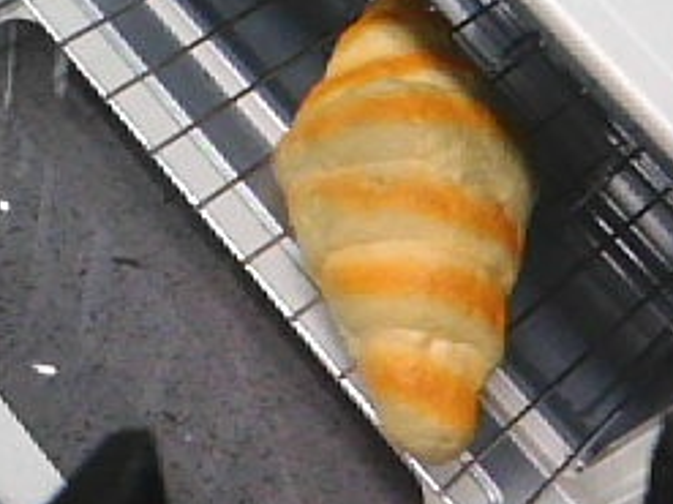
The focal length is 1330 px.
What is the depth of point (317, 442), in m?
0.469
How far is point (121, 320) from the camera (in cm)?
46.4
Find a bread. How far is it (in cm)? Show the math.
Position in the image: (399, 170)
Endpoints: (338, 43), (490, 371)
Size in the image = √((490 - 338)² + (371 - 43)²) = 362 px
Real size ≈ 11.4 cm
Distance = focal length × real size / size in the image = 1330 × 11.4 / 362 = 41.9 cm
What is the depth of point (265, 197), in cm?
46.2
